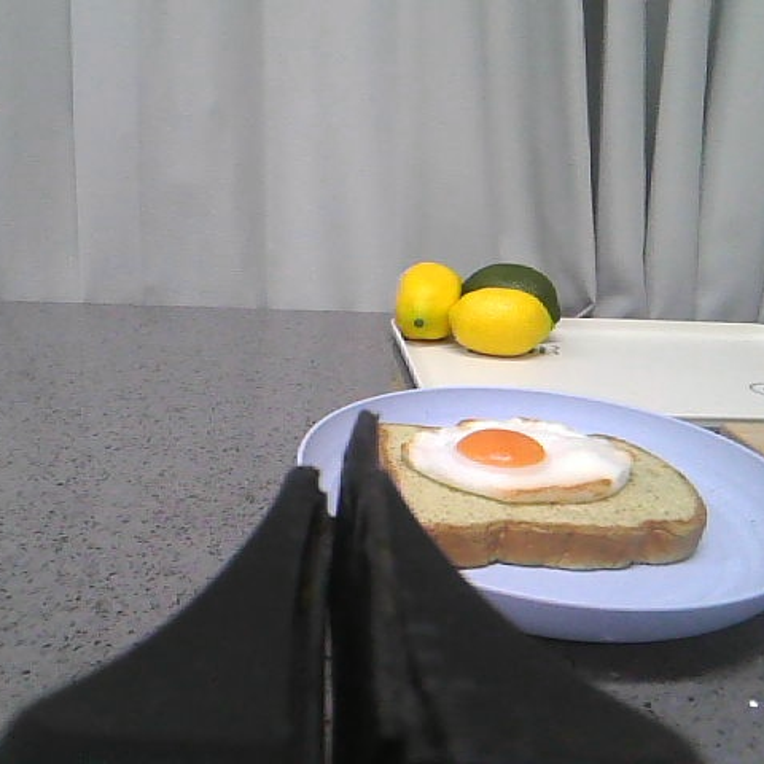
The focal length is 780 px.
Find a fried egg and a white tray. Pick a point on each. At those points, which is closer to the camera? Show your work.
Fried egg: at (506, 460), depth ≈ 35.5 cm
White tray: at (704, 373), depth ≈ 62.9 cm
Depths: 35.5 < 62.9
Closer to the camera: fried egg
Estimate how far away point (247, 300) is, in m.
0.80
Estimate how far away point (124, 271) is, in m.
0.78
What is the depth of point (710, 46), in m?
0.78
